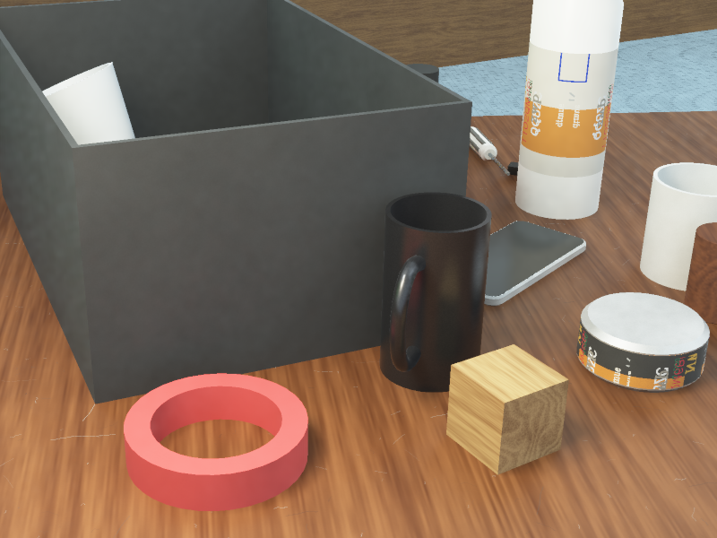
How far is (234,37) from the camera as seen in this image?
1.038 m

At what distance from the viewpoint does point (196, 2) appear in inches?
39.73

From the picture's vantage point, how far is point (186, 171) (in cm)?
66.2

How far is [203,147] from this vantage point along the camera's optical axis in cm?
66.1

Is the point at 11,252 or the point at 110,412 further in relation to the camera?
the point at 11,252

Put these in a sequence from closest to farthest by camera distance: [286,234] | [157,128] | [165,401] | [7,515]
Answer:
[7,515] → [165,401] → [286,234] → [157,128]

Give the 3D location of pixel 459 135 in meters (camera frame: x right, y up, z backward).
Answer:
(0.067, 0.088, -0.734)

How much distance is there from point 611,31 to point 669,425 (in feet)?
1.243

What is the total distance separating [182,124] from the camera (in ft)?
3.447

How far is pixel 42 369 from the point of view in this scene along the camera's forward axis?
2.416 ft

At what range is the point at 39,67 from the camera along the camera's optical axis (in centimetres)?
97.4

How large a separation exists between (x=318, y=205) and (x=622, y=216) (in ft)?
1.291

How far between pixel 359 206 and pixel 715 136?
637mm

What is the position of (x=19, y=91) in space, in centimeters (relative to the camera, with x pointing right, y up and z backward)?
(-24.3, 12.7, -79.4)

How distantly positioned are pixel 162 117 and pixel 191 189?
0.392 metres

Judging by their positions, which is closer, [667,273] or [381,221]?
[381,221]

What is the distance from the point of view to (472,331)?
2.347 ft
